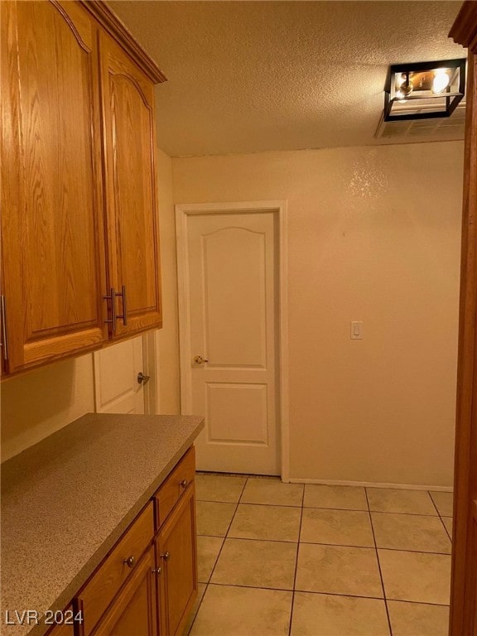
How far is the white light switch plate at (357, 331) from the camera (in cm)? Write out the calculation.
Edges: (356, 321), (356, 339)
Actual size: about 13.8 cm
Size in the image = 339 - 321 = 18 px
Focal length: about 430 px
Depth = focal length * actual size / size in the image = 430 * 13.8 / 18 = 329.7 cm
